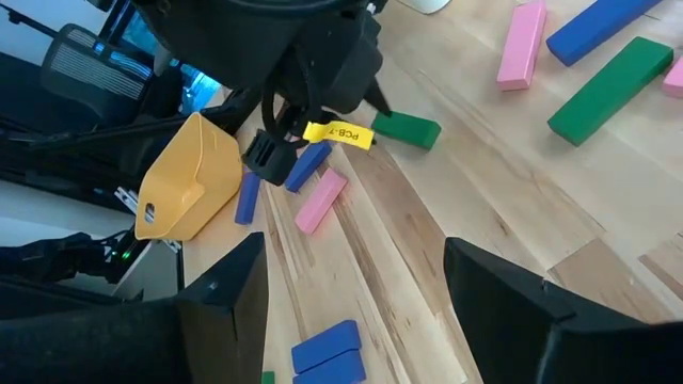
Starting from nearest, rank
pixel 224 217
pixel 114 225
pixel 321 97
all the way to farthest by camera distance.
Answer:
pixel 321 97 → pixel 224 217 → pixel 114 225

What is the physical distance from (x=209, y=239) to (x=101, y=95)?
2271mm

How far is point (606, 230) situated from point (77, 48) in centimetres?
285.8

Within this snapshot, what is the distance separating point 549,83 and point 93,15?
3333 millimetres

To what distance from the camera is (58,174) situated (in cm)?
55.3

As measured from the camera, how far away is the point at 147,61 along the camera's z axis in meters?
2.464

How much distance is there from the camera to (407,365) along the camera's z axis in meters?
0.274

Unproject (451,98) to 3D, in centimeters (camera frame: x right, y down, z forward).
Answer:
(9.8, -8.9, 32.8)

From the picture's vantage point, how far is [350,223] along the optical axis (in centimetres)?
36.3

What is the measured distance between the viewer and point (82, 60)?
2.180 metres

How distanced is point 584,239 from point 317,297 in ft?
0.799

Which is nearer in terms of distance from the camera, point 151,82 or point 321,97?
point 321,97

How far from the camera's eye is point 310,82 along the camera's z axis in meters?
0.211

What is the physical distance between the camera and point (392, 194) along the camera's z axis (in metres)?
0.340

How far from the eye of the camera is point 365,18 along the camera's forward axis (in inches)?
7.94

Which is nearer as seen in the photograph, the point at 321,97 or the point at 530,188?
the point at 321,97

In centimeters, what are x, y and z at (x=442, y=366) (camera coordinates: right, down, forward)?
(7.0, 12.9, 25.7)
